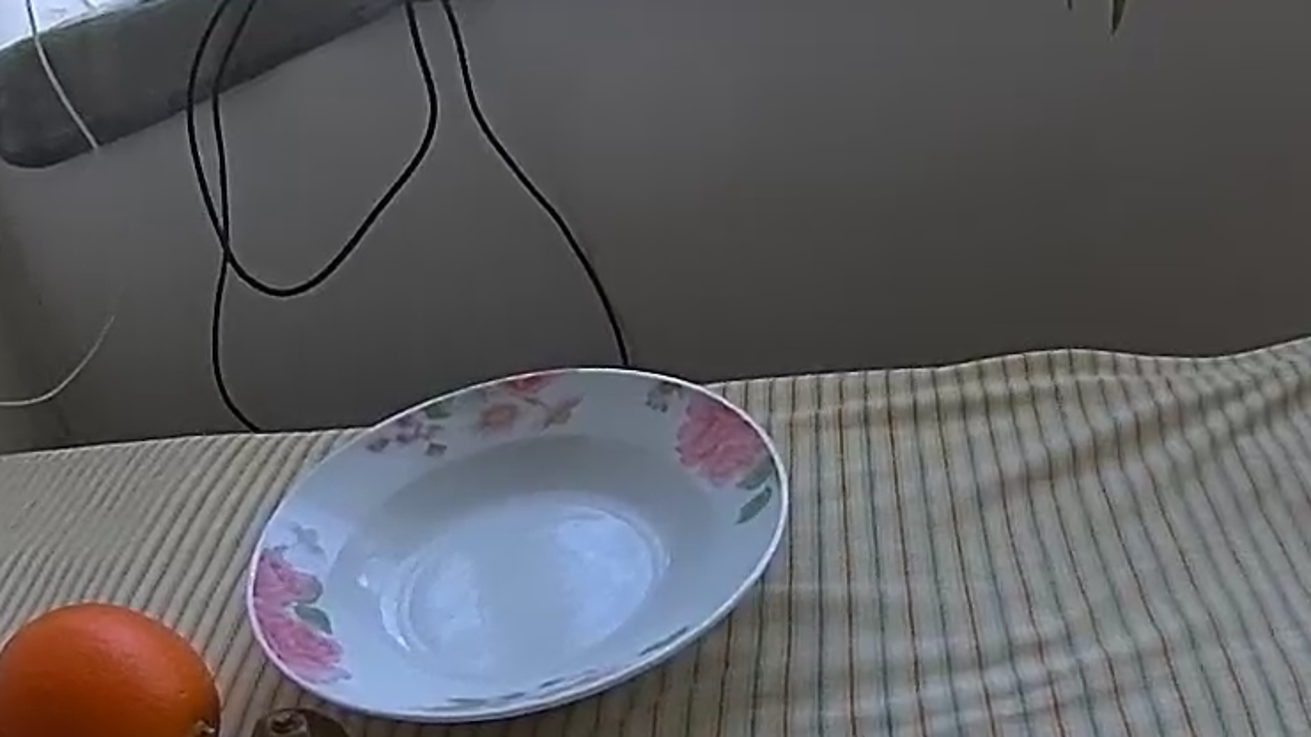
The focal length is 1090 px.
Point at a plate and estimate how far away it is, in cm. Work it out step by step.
Position in the image: (512, 548)
Edges: (256, 632), (779, 458)
Size in pixels = √((779 − 256)² + (632 − 458)²) = 551 px
True size ≈ 17.6 cm
Depth = focal length × true size / size in pixels = 1090 × 17.6 / 551 = 34.8 cm
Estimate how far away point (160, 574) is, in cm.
39.7
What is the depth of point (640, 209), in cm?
60.5
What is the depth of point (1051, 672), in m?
0.298
